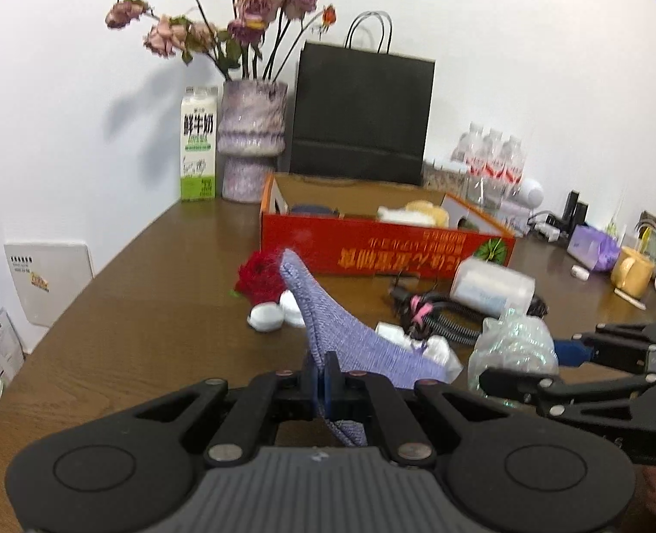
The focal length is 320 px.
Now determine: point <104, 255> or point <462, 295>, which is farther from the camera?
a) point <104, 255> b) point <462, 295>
a
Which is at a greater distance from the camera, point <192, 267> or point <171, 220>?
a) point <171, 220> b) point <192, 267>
a
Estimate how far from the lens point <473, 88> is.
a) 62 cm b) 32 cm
a
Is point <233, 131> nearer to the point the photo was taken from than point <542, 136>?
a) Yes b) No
a
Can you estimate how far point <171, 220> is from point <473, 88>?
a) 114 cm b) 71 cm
b
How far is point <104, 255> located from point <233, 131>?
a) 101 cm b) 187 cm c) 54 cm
c
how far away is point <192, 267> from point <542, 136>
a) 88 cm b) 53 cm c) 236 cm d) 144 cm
a
